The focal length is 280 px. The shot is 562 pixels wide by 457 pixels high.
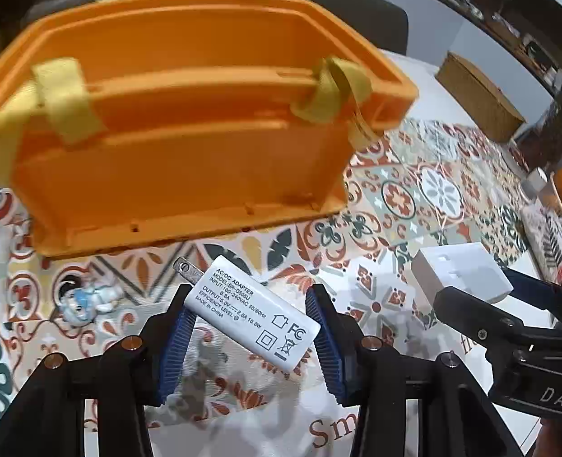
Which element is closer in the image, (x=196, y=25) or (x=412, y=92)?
(x=412, y=92)

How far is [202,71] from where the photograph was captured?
0.344ft

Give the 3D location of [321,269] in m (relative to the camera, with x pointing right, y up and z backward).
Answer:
(0.035, -0.035, -0.237)

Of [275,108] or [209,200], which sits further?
[209,200]

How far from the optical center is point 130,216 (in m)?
0.19

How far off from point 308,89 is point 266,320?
10.3 cm

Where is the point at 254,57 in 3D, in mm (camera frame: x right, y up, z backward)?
(-24, 188, -262)

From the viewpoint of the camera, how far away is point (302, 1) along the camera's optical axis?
221 millimetres

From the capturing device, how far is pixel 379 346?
76mm

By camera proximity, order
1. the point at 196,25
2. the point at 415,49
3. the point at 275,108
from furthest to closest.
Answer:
the point at 415,49 > the point at 196,25 > the point at 275,108

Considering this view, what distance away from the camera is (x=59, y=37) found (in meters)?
0.15

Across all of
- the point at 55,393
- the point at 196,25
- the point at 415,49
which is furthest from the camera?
the point at 415,49

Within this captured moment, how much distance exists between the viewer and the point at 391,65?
0.542 feet

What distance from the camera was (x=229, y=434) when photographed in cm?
15.5

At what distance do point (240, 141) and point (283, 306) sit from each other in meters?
0.10

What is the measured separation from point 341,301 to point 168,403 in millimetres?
159

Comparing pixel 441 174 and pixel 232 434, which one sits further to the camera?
pixel 441 174

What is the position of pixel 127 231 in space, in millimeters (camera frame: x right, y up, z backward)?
(-119, -3, -192)

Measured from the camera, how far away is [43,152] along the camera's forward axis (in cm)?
9.5

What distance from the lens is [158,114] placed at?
111mm

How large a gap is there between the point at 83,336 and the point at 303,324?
6.88 inches

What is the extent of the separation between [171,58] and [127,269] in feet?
0.69

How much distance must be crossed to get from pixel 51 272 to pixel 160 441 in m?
0.16
